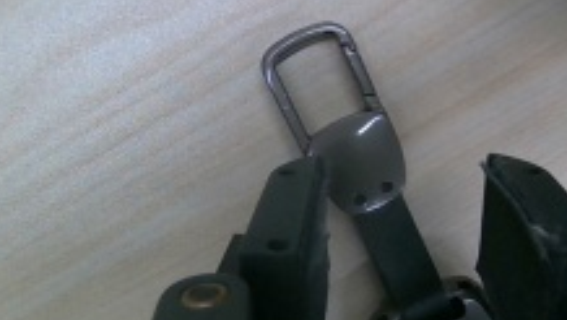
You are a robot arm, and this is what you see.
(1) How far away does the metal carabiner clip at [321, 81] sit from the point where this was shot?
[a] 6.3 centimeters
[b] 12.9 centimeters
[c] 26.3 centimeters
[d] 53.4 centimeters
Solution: b
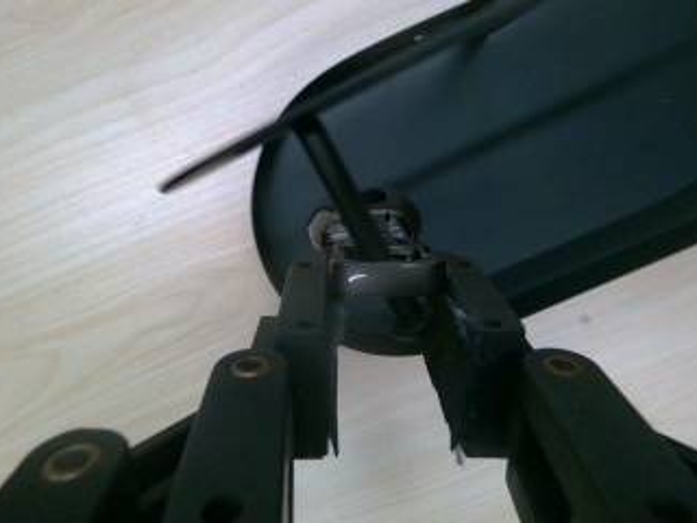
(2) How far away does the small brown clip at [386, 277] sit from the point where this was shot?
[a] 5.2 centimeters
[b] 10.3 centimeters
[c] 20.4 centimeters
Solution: b
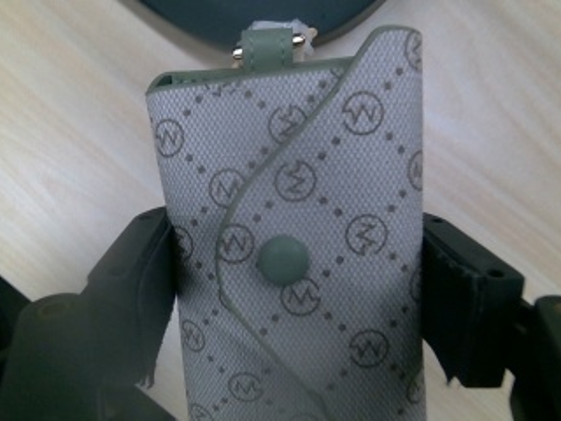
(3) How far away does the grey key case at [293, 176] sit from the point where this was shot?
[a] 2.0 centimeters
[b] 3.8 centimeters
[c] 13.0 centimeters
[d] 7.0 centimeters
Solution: d
